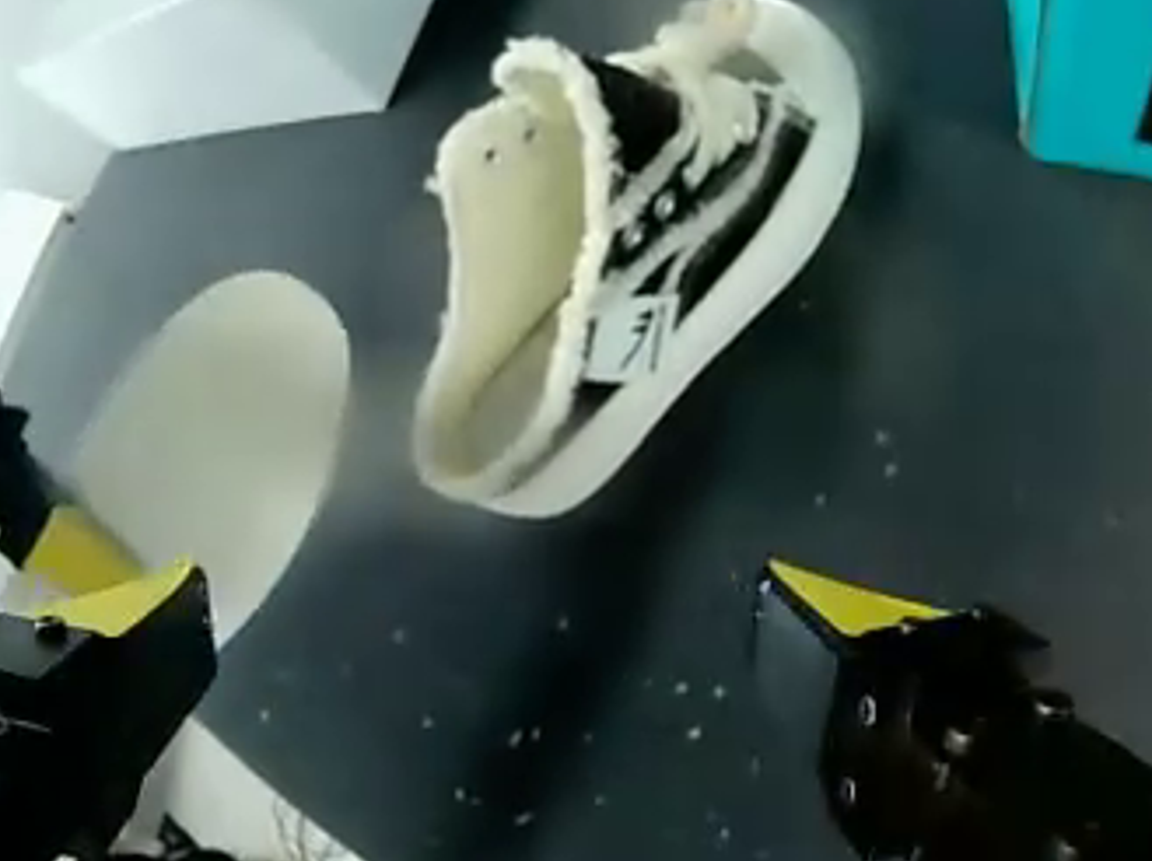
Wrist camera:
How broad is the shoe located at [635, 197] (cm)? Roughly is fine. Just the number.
13
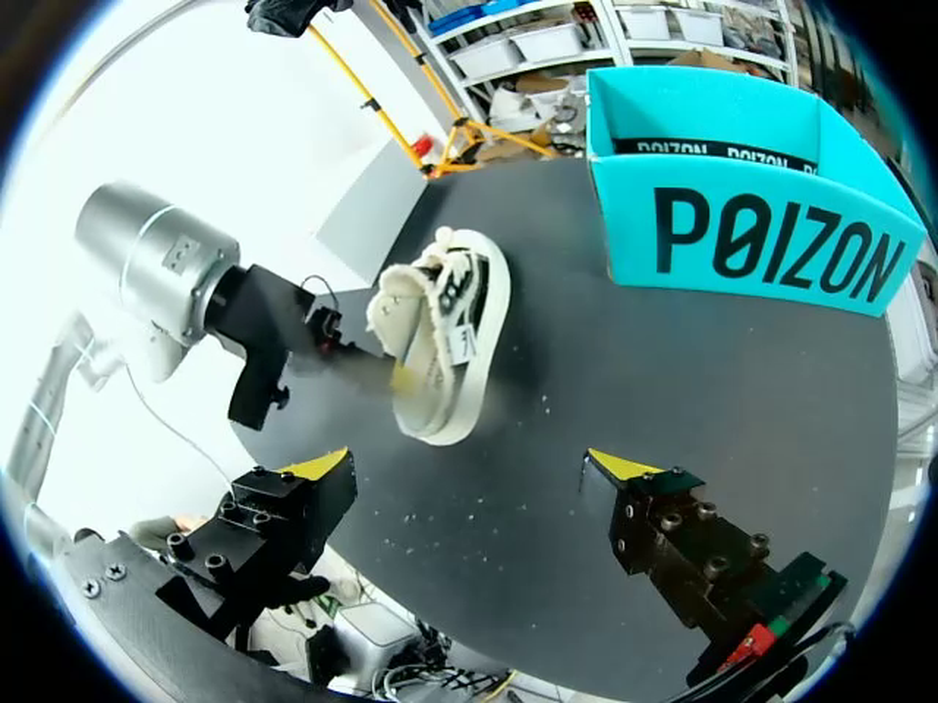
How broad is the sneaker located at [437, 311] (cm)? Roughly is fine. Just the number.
13
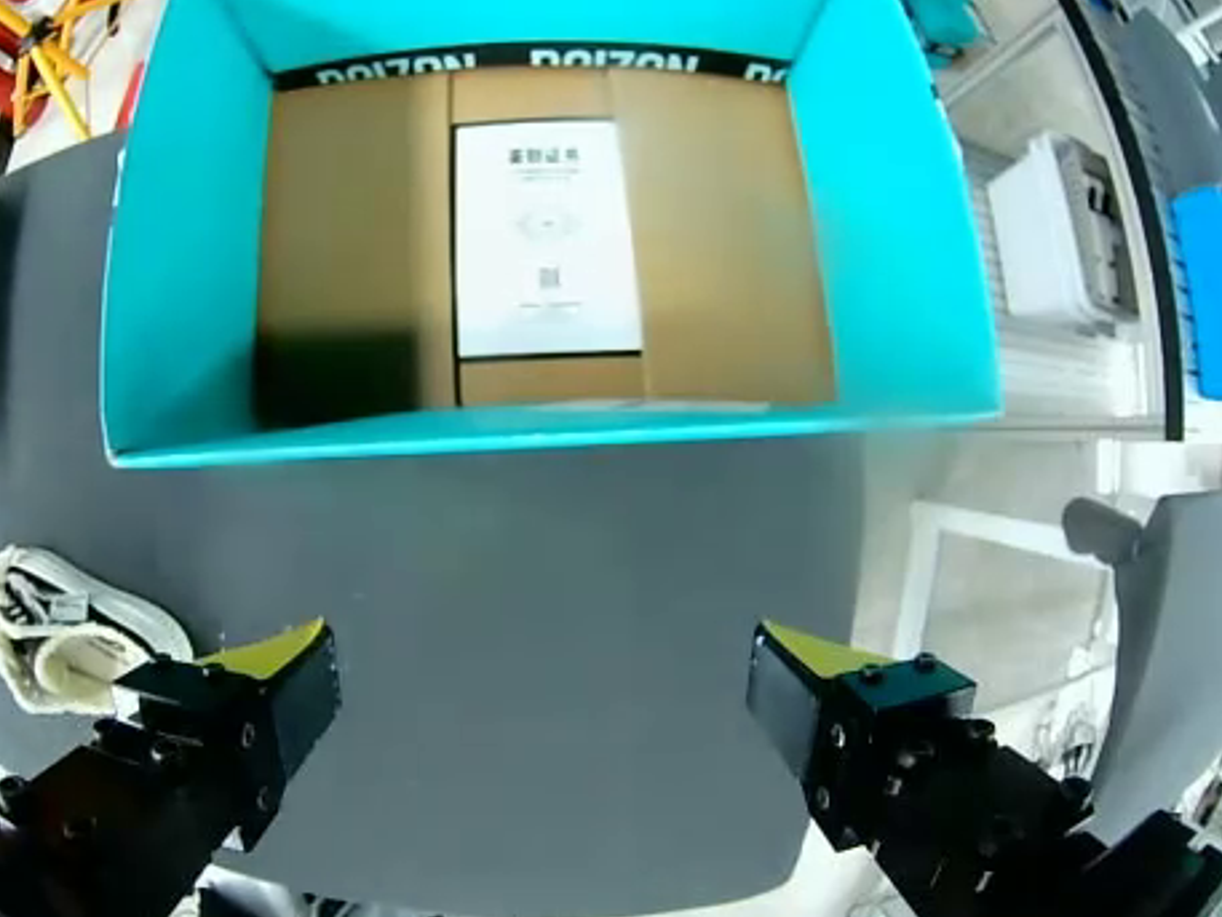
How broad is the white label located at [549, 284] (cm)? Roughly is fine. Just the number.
11
